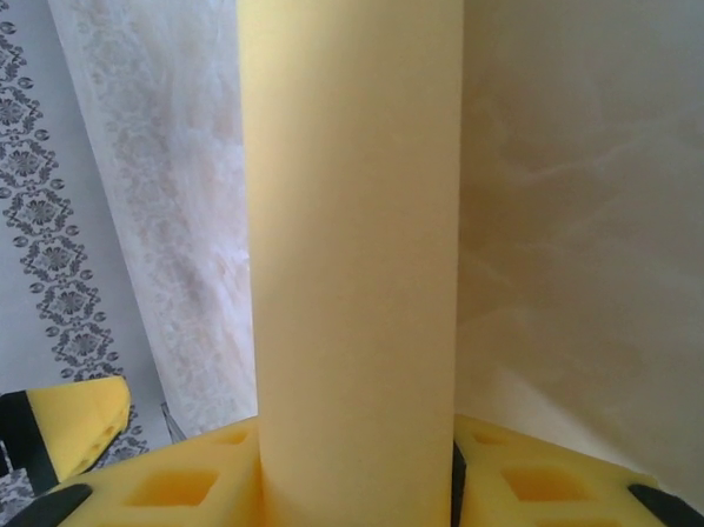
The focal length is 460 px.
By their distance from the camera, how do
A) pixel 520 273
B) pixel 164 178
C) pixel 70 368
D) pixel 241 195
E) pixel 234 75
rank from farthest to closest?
pixel 70 368 > pixel 164 178 > pixel 241 195 > pixel 234 75 > pixel 520 273

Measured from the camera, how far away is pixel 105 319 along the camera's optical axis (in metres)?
0.62

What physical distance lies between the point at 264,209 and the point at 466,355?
0.256 feet

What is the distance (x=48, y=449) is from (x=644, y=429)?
0.30 meters

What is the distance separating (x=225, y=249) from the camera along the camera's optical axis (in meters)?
0.25

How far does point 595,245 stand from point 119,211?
511mm

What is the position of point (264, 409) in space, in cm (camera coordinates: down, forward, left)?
(2.1, 6.5, 1.2)

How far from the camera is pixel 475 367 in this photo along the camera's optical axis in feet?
0.38

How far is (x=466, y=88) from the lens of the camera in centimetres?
9.5

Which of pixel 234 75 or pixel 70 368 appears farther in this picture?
pixel 70 368

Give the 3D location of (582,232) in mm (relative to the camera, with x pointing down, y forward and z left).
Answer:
(-6, 83, -42)

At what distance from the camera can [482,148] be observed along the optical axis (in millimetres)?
96

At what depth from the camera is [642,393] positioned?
0.08 meters

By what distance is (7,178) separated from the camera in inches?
21.18

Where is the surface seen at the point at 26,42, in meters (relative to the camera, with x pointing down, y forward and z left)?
(-0.253, 0.529, 0.373)

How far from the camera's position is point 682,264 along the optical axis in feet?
0.23

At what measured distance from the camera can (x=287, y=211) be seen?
57 millimetres

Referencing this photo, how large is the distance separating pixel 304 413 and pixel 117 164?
1.457 feet

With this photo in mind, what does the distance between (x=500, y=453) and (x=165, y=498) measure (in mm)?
52

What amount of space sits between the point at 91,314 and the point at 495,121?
64.2 centimetres

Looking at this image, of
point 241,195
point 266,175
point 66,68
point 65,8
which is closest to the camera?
point 266,175

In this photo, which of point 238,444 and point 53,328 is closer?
point 238,444

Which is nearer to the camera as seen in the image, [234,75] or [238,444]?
[238,444]
